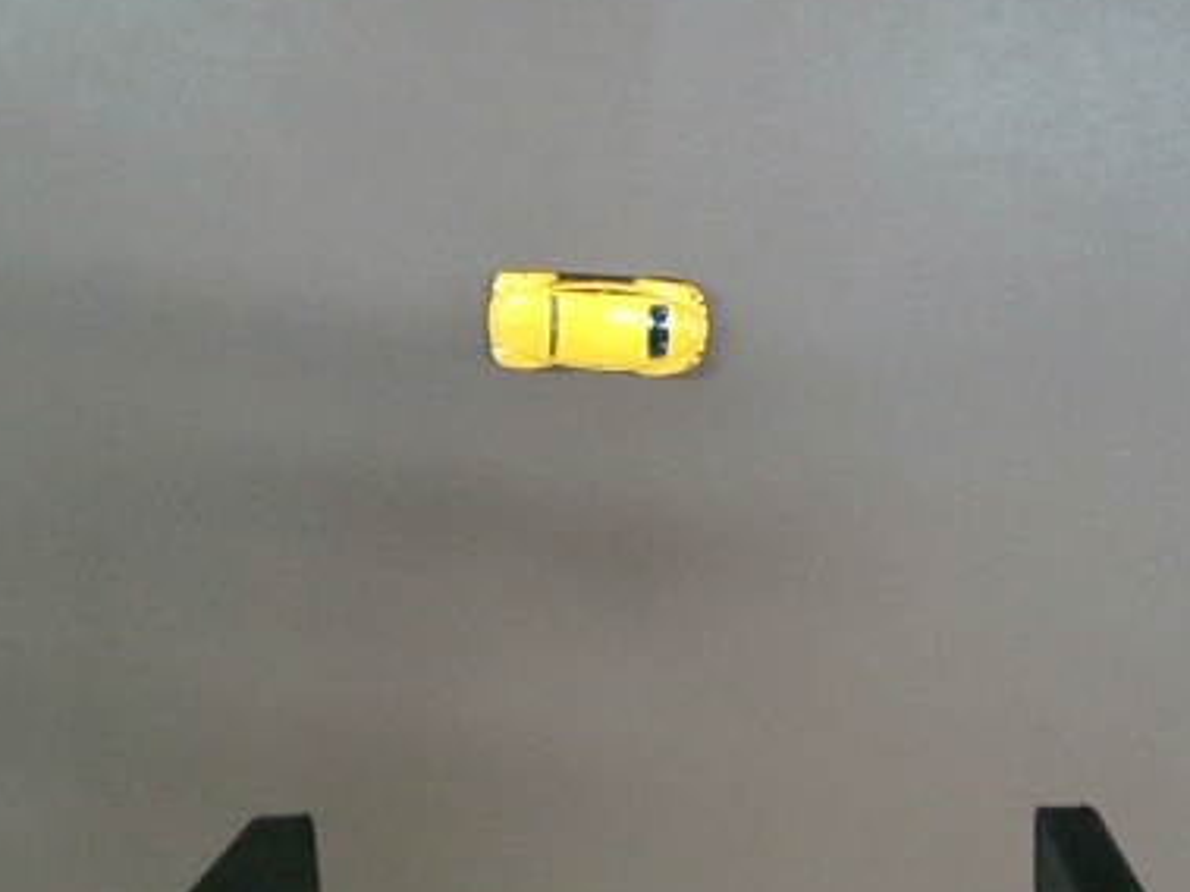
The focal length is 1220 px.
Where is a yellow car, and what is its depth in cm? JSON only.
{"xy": [638, 325], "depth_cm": 55.8}
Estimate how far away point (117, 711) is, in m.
0.655
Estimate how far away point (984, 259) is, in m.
0.582
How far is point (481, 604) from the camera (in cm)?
63.0
